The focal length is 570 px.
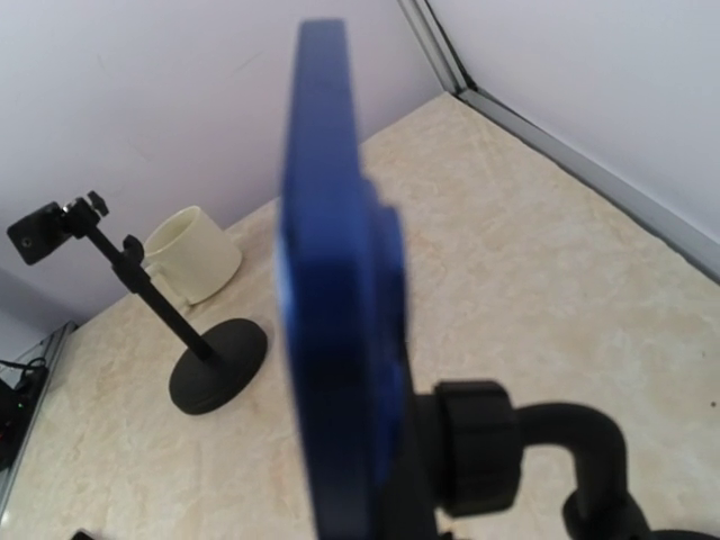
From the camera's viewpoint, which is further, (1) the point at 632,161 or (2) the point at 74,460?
(2) the point at 74,460

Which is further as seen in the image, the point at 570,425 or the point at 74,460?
the point at 74,460

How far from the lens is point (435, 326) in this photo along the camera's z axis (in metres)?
0.442

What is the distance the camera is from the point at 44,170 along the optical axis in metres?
0.790

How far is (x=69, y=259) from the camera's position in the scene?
867 millimetres

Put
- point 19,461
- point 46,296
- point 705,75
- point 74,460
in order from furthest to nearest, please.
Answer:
point 46,296 → point 19,461 → point 74,460 → point 705,75

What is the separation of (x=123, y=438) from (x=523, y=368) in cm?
41.3

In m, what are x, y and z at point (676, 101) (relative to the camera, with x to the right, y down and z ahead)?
(0.206, -0.108, 0.331)

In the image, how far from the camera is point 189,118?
79.8 centimetres

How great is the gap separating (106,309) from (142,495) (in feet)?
1.516

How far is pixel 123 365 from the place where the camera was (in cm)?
68.2

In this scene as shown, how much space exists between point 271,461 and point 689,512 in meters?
0.290

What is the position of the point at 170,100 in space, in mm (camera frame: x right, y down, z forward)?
(-263, -242, 780)

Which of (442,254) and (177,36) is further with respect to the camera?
(177,36)

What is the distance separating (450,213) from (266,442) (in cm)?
27.5

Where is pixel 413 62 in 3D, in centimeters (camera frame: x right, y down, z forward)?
(8.7, -30.9, 82.1)

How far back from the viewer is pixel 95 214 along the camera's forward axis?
454mm

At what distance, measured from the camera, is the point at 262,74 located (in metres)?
0.789

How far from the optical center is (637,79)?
36.4 cm

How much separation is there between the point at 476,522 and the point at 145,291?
1.123 ft

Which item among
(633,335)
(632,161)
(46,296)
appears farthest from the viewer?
(46,296)

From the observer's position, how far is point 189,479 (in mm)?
455

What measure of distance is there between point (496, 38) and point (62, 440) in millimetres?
678
